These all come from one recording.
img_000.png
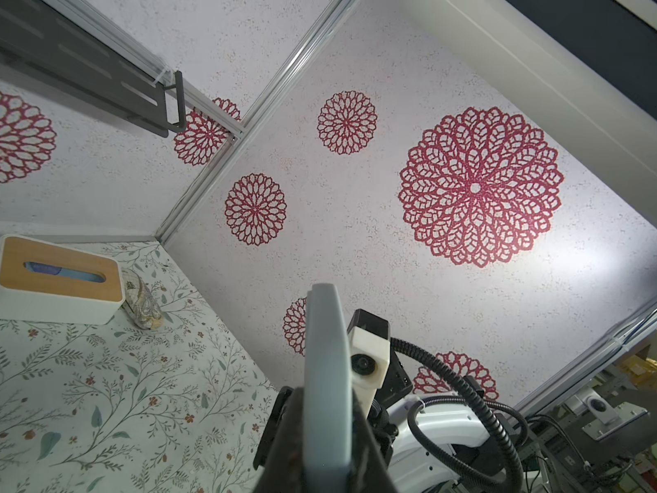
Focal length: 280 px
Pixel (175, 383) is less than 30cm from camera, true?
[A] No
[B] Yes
A
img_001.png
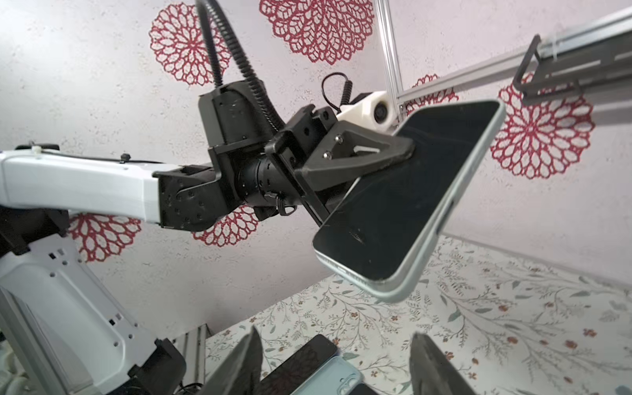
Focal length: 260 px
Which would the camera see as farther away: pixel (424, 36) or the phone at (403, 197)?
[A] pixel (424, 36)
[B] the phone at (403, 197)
A
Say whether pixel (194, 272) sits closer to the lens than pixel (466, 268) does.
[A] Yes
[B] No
B
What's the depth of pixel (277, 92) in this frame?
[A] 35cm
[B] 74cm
B
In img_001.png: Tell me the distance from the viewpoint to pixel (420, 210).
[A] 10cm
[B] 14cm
B
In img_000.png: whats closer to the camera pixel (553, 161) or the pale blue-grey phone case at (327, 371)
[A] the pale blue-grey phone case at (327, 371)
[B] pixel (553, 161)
A
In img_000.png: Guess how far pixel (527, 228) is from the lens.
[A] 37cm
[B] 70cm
B
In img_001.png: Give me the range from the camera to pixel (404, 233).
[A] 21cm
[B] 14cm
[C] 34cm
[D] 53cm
B
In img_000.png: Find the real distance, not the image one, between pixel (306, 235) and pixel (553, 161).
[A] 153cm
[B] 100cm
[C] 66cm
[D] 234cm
C
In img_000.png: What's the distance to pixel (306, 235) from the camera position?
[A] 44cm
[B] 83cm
B
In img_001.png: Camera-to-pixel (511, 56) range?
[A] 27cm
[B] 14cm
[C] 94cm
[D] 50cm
D
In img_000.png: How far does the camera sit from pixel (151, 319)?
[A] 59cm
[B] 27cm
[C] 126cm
A
